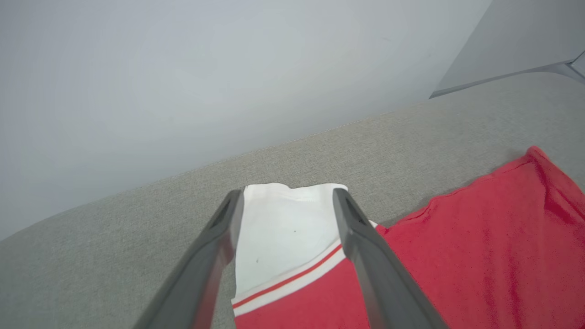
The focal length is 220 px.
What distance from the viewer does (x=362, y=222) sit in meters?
0.082

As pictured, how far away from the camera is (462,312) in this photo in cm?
20.2

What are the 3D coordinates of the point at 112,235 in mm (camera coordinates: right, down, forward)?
(-208, 91, 255)

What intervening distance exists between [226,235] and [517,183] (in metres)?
0.377

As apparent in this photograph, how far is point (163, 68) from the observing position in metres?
0.316

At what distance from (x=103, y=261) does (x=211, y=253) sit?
0.859ft

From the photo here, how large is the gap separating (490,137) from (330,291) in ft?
1.089

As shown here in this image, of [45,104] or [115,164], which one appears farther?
[115,164]

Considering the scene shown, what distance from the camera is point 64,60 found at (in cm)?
26.7

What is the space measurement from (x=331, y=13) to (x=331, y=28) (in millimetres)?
23

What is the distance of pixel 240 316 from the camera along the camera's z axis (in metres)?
0.207

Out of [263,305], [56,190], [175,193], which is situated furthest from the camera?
[56,190]

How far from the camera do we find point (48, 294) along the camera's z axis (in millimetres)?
222

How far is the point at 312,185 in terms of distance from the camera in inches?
11.03

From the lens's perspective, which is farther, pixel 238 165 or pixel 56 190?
pixel 56 190

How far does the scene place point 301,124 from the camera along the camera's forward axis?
0.508 metres

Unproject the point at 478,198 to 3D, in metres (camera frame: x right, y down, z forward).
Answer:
(0.228, 0.051, 0.268)

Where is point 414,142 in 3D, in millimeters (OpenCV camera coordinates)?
(179, -22, 325)

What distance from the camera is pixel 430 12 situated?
37.4 centimetres

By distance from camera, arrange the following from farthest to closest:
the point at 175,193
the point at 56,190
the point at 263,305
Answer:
1. the point at 56,190
2. the point at 175,193
3. the point at 263,305

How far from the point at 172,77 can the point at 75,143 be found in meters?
0.215

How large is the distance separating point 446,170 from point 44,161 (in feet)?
2.121

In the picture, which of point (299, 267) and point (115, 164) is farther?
point (115, 164)
